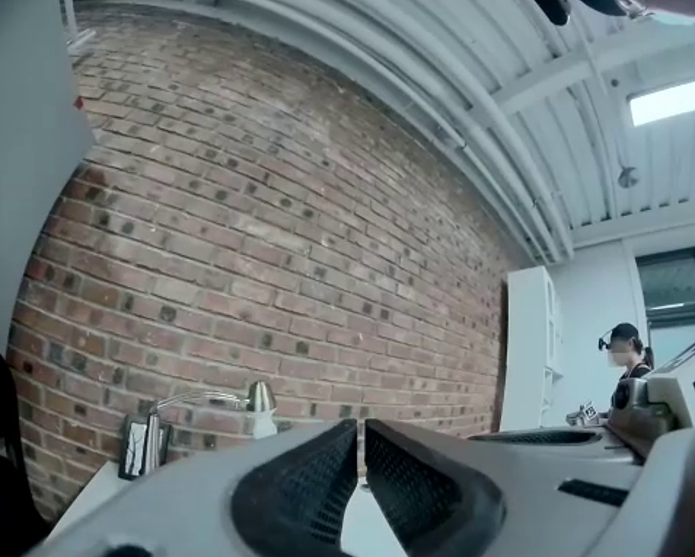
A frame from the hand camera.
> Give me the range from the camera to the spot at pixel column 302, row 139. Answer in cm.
about 76 cm
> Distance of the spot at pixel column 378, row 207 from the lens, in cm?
about 88 cm
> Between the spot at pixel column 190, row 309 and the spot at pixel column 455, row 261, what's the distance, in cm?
about 115 cm
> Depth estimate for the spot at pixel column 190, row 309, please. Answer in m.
about 0.47 m
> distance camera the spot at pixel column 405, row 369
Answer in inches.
about 30 in
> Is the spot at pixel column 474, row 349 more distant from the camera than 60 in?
no
